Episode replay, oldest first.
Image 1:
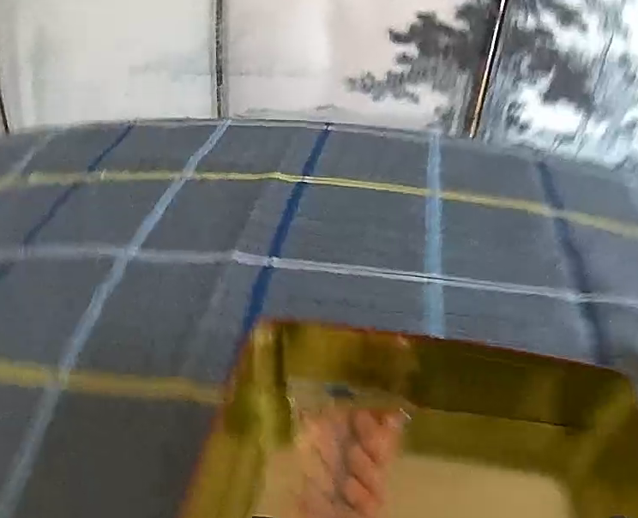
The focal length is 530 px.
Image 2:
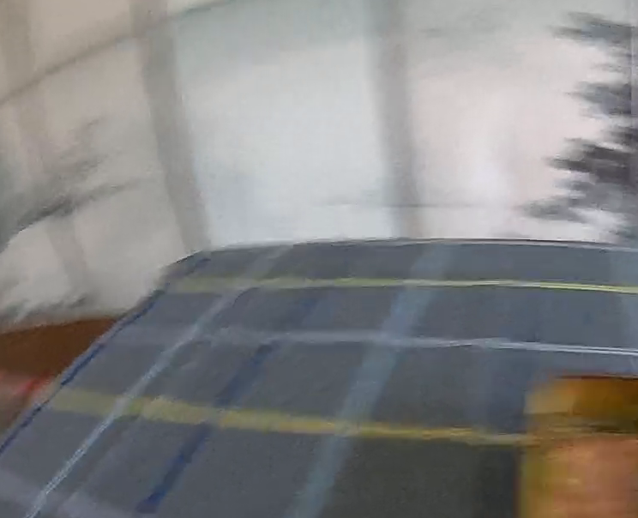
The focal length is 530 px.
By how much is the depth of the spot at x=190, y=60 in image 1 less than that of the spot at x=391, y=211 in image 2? 16.5 centimeters
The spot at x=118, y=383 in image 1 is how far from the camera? 26.9 centimeters
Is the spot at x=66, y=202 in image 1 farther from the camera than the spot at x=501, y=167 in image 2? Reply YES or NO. NO
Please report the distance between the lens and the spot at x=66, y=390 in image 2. 46.8 centimeters
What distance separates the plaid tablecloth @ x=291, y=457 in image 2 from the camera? 31.5 centimeters
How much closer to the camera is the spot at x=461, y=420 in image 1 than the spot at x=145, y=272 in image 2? 114.5 centimeters
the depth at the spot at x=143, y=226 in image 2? 132.4 centimeters
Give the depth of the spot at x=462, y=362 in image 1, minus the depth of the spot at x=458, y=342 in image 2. -17.5 centimeters
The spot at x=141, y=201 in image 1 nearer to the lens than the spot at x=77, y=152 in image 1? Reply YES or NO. YES
